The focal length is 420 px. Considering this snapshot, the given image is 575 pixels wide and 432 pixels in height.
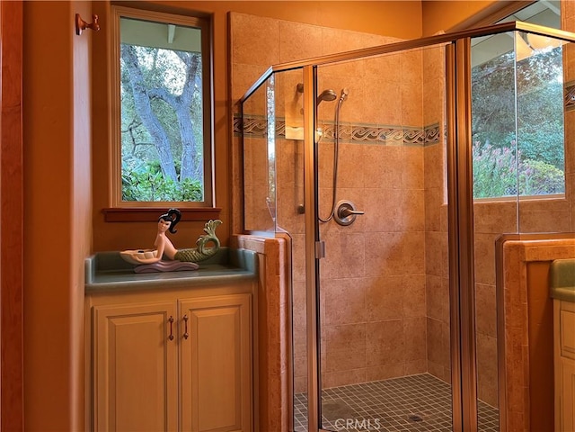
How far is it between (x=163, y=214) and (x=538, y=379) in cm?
187

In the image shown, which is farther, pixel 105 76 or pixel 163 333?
pixel 105 76

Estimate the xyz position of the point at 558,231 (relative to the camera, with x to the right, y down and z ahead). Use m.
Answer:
(1.10, 0.06, 1.69)

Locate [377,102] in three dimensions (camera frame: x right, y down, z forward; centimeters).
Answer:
(51, -64, 233)

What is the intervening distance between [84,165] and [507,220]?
5.78 ft

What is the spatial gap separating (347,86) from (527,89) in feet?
2.71

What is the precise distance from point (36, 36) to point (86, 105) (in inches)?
23.7

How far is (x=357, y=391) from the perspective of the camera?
2246 mm

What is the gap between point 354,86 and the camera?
2197 millimetres

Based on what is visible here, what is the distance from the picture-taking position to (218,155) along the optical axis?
7.80ft

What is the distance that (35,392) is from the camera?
1298mm

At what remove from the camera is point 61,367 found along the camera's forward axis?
4.41 ft

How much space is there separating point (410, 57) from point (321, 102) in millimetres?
510

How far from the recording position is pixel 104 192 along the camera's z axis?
216 centimetres

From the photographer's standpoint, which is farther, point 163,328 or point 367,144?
point 367,144

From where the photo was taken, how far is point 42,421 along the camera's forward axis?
1304mm

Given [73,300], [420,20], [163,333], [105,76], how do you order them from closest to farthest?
[73,300] < [163,333] < [105,76] < [420,20]

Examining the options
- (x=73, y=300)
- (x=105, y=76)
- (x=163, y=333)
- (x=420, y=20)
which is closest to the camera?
(x=73, y=300)

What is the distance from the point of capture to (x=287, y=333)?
1.92 meters

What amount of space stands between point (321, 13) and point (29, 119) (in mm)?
1954

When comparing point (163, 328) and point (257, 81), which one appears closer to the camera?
point (163, 328)

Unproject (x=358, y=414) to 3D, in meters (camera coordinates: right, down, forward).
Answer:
(0.35, 0.97, 2.04)

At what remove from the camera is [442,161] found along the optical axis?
2.03m
